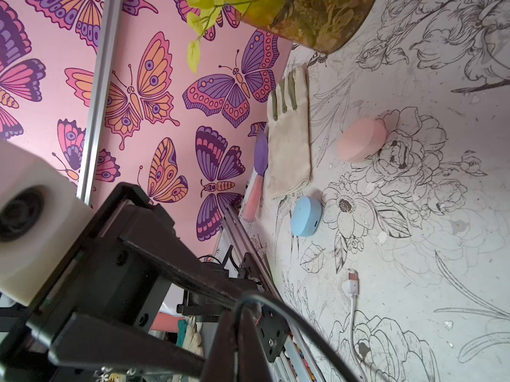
> Tell me the distance between the camera and the cloth glove located at <289, 147>. Roughly is fine.
It's about 0.47 m away.
> Measure the width of the light-blue rounded case located at <306, 215> from the image. Roughly is fine.
0.04 m, roughly.
> how far away is the pink rounded case located at <361, 144> from the cloth glove located at <289, 147>
Roughly is fine.
Close to 0.19 m.
